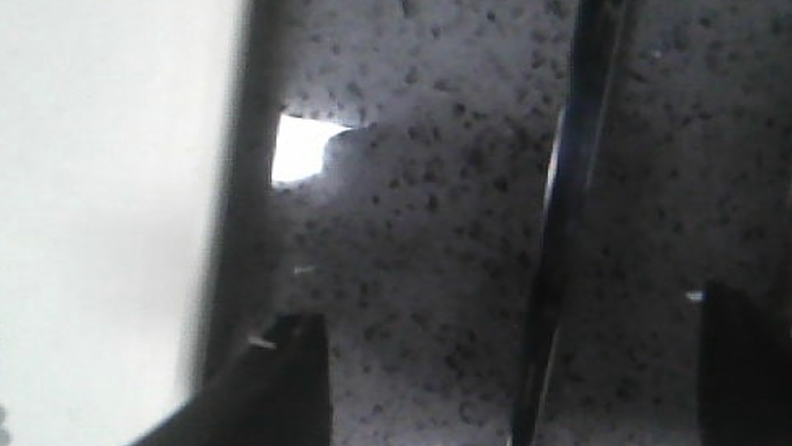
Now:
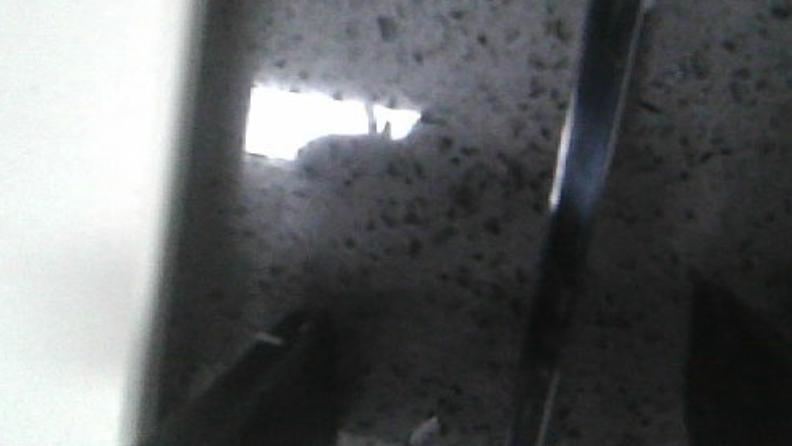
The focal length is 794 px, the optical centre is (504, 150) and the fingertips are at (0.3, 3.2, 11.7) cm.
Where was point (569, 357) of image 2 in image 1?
[571, 306]
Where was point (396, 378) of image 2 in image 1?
[417, 325]
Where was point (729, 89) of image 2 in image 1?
[706, 60]
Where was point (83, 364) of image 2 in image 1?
[140, 310]
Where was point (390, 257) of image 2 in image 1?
[411, 212]
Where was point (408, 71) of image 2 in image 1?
[426, 45]
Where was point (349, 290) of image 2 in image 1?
[375, 242]
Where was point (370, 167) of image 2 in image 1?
[393, 130]
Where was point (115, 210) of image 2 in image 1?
[170, 168]
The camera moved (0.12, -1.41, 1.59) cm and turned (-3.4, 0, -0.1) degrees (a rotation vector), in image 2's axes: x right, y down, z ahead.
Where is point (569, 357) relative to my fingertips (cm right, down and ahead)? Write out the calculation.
Same point in image 1: (571, 306)
Lens distortion: small
With the camera's turn undone = (571, 306) rotated by (3.4, 0, 0.1) degrees = (570, 258)
Parallax in y = 258 - 357 = -99 px
Pixels from centre = 258 - 150 = 108 px
Depth = (focal length * move down - pixels from centre * move ahead) / parallax = (794 * (-1.41) - 108 * 1.59) / (-99) = (-1119.54 - 171.72) / (-99) = -1291.26 / (-99) = 13.0 cm
Right of the camera = (x - centre x) * depth / focal length = (569 - 504) * 13.0 / 794 = 1.1 cm
Down from the camera = (y - centre y) * depth / focal length = (357 - 150) * 13.0 / 794 = 3.4 cm
From the fingertips = (right, down, depth) - fingertips = (1.1, 3.4, 13.0) - (0.3, 3.2, 11.7) = (0.8, 0.2, 1.3) cm
Between the fingers? maybe
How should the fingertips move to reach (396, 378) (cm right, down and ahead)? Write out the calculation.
Same point in image 1: (417, 325)
Lens distortion: small
With the camera's turn undone = (417, 325) rotated by (3.4, 0, 0.1) degrees = (418, 276)
Parallax in y = 276 - 378 = -102 px
Pixels from centre = 276 - 150 = 126 px
Depth = (focal length * move down - pixels from centre * move ahead) / parallax = (794 * (-1.41) - 126 * 1.59) / (-102) = (-1119.54 - 200.34) / (-102) = -1319.88 / (-102) = 12.9 cm
Right of the camera = (x - centre x) * depth / focal length = (396 - 504) * 12.9 / 794 = -1.8 cm
Down from the camera = (y - centre y) * depth / focal length = (378 - 150) * 12.9 / 794 = 3.7 cm
From the fingertips = (right, down, depth) - fingertips = (-1.8, 3.7, 12.9) - (0.3, 3.2, 11.7) = (-2.1, 0.5, 1.2) cm
Between the fingers? maybe
